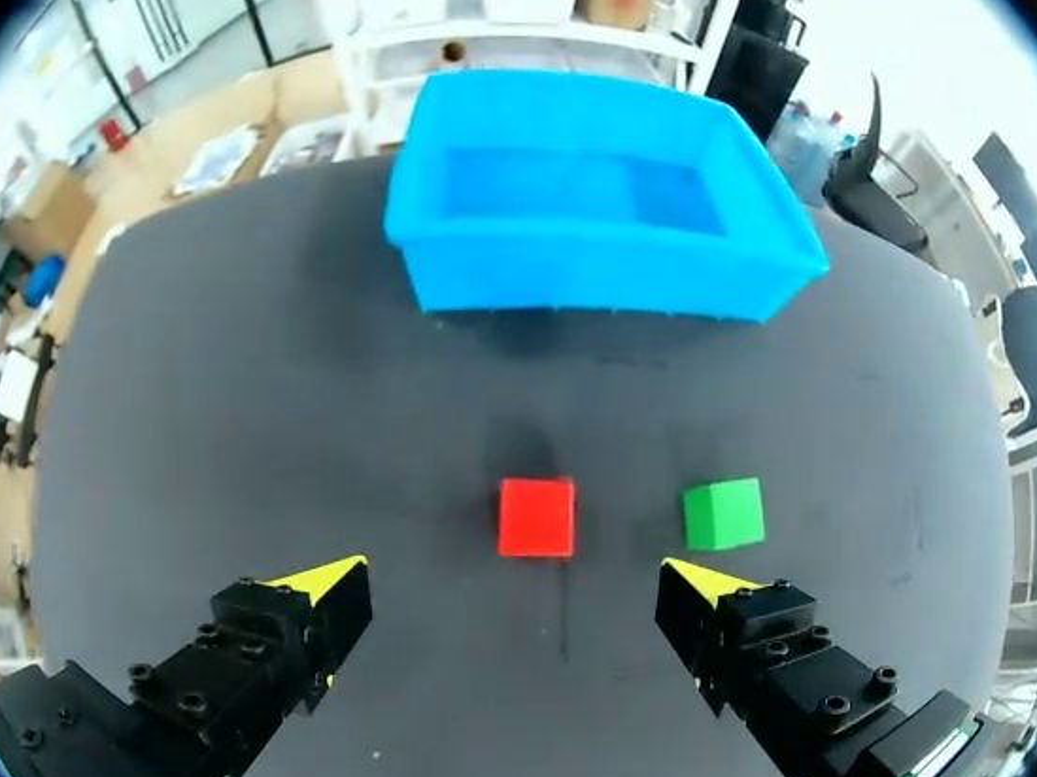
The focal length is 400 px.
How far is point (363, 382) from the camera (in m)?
0.199
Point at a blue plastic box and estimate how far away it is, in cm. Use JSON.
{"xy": [592, 267], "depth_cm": 17.8}
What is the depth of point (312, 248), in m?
0.227
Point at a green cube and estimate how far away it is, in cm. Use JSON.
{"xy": [722, 515], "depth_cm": 15.9}
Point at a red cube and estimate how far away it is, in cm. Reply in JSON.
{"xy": [535, 515], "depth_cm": 15.7}
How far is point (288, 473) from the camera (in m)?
0.183
